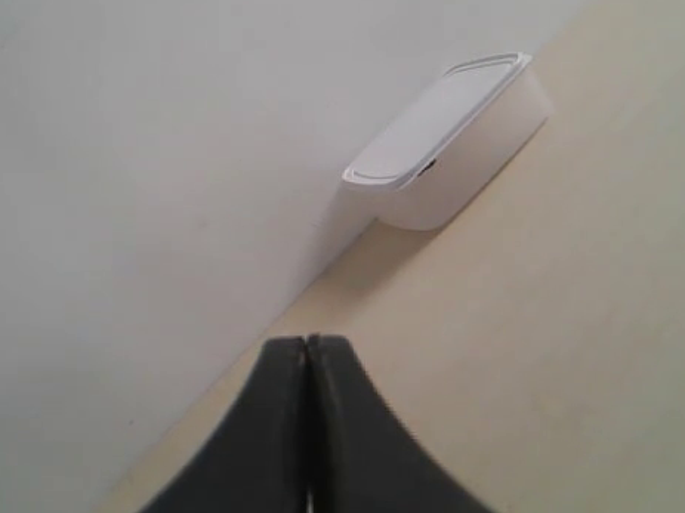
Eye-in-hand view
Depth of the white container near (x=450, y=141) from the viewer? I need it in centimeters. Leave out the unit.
62.3
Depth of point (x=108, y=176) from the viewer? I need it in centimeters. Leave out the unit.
63.9
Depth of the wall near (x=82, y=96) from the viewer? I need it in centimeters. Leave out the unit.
61.5
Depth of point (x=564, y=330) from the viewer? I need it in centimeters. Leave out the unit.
45.1
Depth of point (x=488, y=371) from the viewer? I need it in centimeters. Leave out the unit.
46.6
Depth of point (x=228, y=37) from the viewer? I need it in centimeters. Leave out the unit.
65.5
